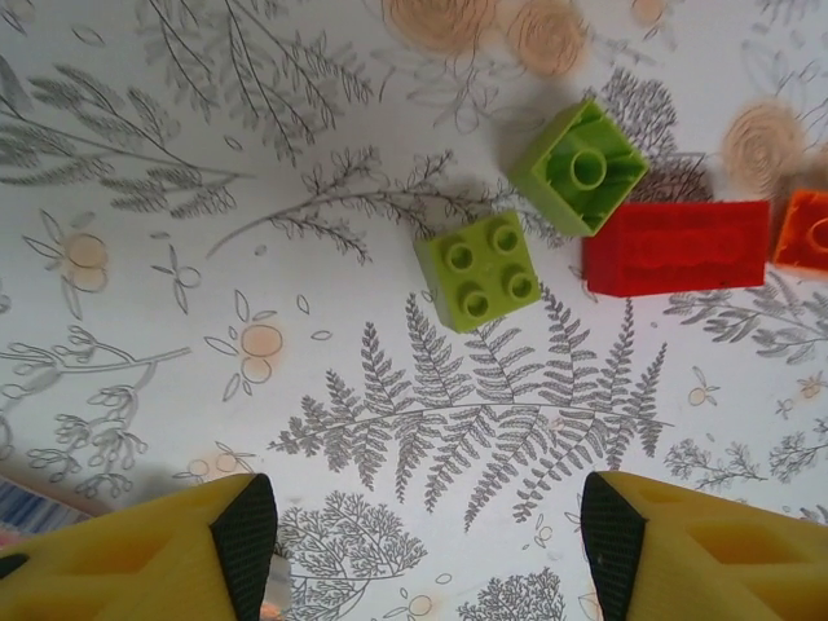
- Does the studs-up green brick at pixel (479, 271) lie off the gripper's aim line by more than 1 centimeter? Reply YES or NO.
- YES.
- Given the loose red brick at pixel (675, 247), is the orange brick at pixel (805, 232) left or right of it in the image?
- Right.
- Suppose the tipped green brick at pixel (578, 167) doesn't move. Would the gripper need to move left to come in line with it? Reply YES or NO.
- NO.
- do the fingertips undershoot the loose red brick at pixel (675, 247) when the gripper goes 6.5 centimeters forward? Reply YES or NO.
- YES.
- Which way, up or down in the image, would the tipped green brick at pixel (578, 167) have to slide to end up at the studs-up green brick at pixel (479, 271)?
- Down.
- Picture the gripper moving 5 centimeters forward the way it points: would its fingertips end up short of the studs-up green brick at pixel (479, 271)? Reply YES or NO.
- YES.
